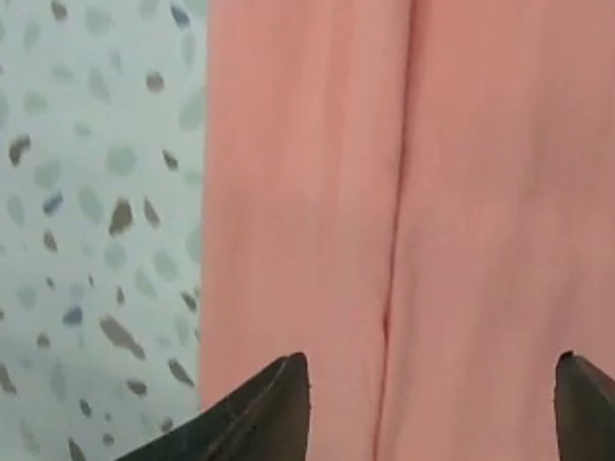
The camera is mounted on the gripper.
Is the gap between the camera and the spot at (x=99, y=343) smaller than 1000 mm? (yes/no) -> yes
Report the point-to-point distance between the spot at (x=509, y=176) and the spot at (x=85, y=162). Answer in mm. Roughly is fine. Digits only. -> 215
From the camera's viewpoint, is the spot at (x=280, y=6) closer in than the spot at (x=564, y=194)? (yes/no) -> no
Estimate the camera's range to the spot at (x=188, y=292). Answer in mm. Roughly is fine. Digits only. -> 373
